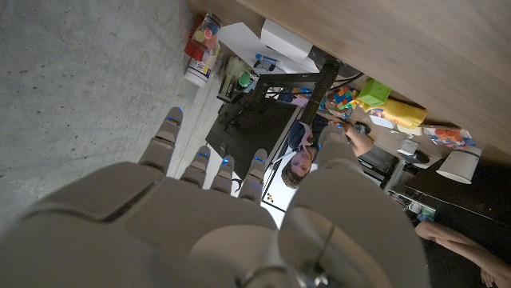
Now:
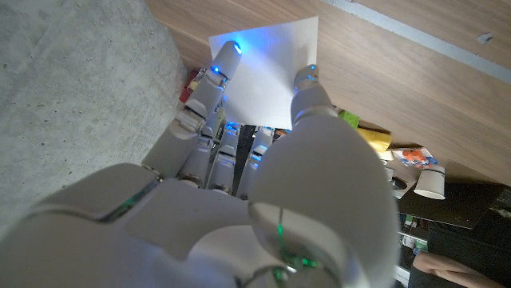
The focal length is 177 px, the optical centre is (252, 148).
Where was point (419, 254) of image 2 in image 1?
[424, 222]
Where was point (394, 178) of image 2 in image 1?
[416, 152]
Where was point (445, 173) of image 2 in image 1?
[480, 156]
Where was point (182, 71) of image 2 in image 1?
[186, 16]
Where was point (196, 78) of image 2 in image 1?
[202, 27]
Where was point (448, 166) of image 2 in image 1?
[487, 149]
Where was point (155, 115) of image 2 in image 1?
[158, 71]
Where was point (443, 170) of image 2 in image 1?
[479, 153]
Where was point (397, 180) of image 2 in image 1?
[419, 153]
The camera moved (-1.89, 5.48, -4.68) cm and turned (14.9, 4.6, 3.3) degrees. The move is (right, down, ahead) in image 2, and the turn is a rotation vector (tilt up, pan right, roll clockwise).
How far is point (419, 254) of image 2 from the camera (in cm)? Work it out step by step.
Match in image 1: (424, 222)
Lens distortion: small, but non-square pixels can throw off triangulation
Depth by eye: about 127.9 cm
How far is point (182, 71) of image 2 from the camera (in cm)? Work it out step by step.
Match in image 1: (186, 16)
Lens distortion: small, but non-square pixels can throw off triangulation
Depth by eye: about 80.1 cm
